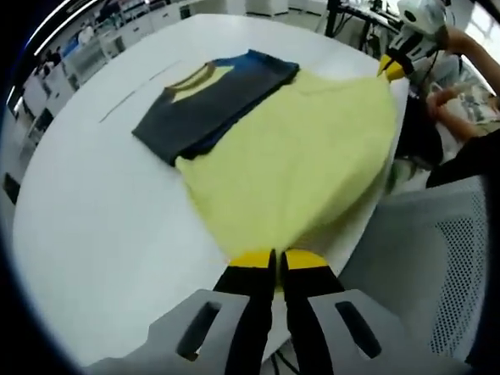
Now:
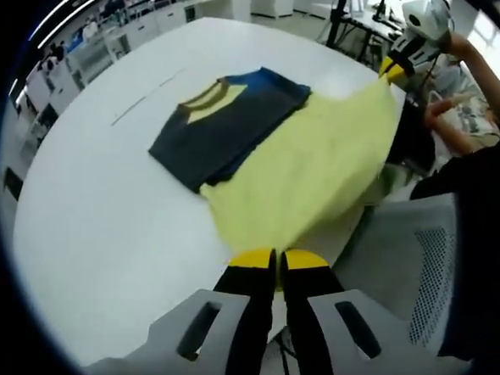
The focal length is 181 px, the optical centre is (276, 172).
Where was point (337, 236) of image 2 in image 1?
[349, 232]
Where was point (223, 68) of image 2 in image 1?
[212, 56]
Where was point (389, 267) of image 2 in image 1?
[411, 267]
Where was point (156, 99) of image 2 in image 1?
[146, 91]
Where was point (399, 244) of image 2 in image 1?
[421, 239]
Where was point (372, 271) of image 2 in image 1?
[391, 272]
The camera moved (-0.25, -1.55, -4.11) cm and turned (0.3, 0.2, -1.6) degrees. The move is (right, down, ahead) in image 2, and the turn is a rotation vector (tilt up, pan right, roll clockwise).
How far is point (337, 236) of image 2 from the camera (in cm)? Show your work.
In image 1: (349, 232)
Lens distortion: too large to triangulate
Estimated depth ~ 24.7 cm
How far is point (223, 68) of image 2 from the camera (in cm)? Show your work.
In image 1: (212, 56)
Lens distortion: too large to triangulate
Estimated depth ~ 42.7 cm
